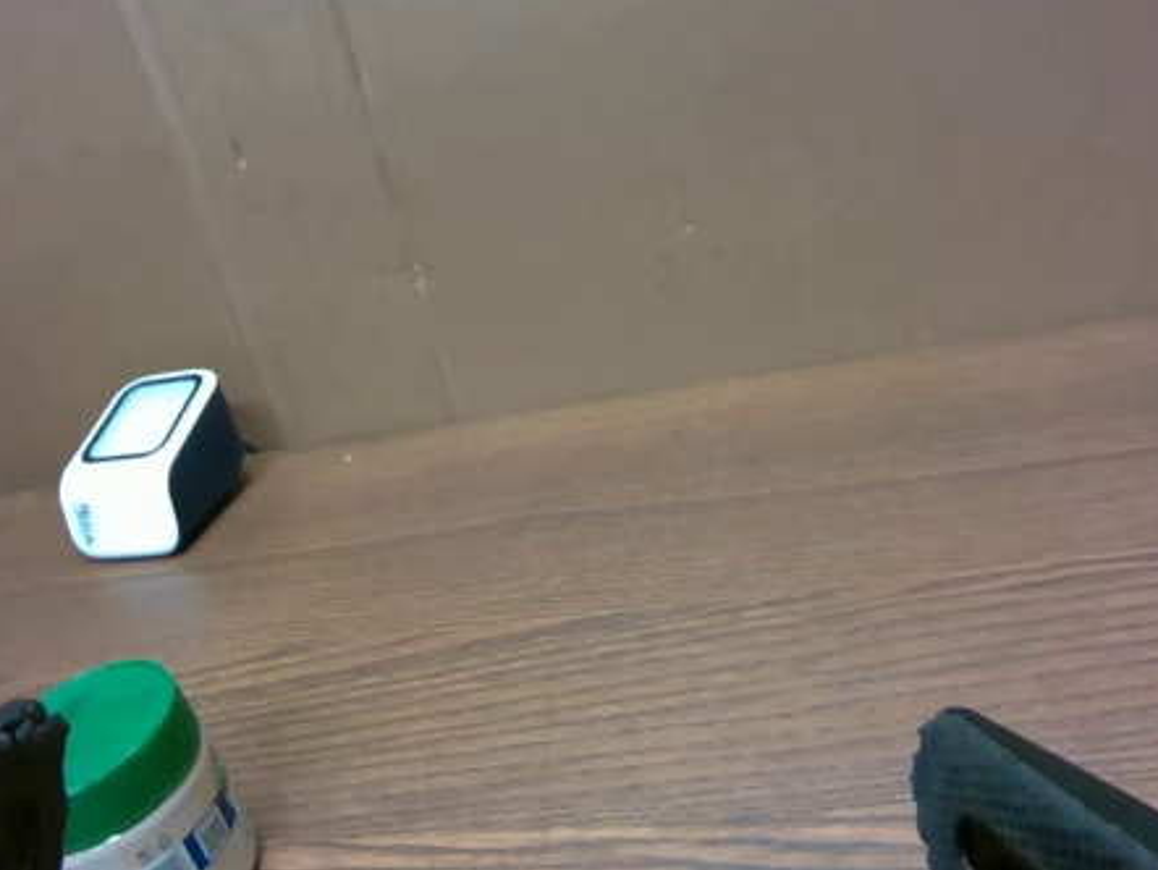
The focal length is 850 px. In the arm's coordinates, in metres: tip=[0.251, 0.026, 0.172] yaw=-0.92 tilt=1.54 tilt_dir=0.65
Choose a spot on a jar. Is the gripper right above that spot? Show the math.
Jar: at (161, 837)
Spot straight below the gripper: below the image
Offset right in the image ≈ -0.149 m
Offset up in the image ≈ 0.120 m
Image right, in the arm's axes = (cos(yaw), sin(yaw)) = (cos(-0.92), sin(-0.92)) = (0.606, -0.796)
Image up, in the arm's axes = (-sin(yaw), cos(yaw)) = (0.796, 0.606)
Move = offset right × image right + offset up × image up = -0.149 × (0.606, -0.796) + 0.120 × (0.796, 0.606) = (0.005, 0.191) m
Target = tip + move = (0.251, 0.026) + (0.005, 0.191) = (0.256, 0.217) m
Distance to move = √(0.005² + 0.191²) = 0.191 m
Lined up (within 0.02 m)? 0.191 ≥ 0.02, so no
